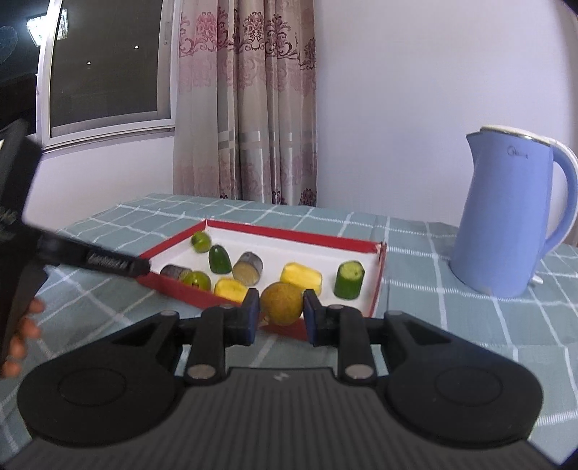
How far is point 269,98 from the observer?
1018 millimetres

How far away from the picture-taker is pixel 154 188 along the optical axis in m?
1.03

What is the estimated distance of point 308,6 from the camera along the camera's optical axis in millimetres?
1029

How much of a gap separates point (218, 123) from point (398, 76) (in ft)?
2.62

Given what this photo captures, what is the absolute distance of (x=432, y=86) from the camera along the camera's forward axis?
2.903ft

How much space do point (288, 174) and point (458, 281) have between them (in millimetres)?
957

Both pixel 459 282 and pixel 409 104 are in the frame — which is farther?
pixel 409 104

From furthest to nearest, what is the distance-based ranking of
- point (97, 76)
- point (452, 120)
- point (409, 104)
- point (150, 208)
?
point (409, 104) > point (452, 120) > point (97, 76) > point (150, 208)

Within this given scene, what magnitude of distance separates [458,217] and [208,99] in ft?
3.68

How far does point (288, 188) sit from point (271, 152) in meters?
0.20

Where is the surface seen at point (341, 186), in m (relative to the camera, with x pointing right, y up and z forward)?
(0.311, 0.213, 1.311)

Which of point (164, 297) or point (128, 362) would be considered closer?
point (128, 362)

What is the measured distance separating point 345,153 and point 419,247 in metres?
0.91

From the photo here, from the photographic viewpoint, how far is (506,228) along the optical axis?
26.2 centimetres

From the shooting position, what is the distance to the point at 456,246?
1.177 feet

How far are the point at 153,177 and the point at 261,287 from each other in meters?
0.90

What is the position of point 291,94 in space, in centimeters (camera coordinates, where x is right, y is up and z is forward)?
(5.2, 59.7, 109.2)

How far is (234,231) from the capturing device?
0.47 meters

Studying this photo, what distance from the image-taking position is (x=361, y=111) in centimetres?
112.7

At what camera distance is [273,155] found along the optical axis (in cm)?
109.9

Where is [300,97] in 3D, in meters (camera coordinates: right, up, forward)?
(0.096, 0.610, 1.147)

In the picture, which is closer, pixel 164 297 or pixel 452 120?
pixel 164 297

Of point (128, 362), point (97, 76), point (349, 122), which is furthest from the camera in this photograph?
point (349, 122)
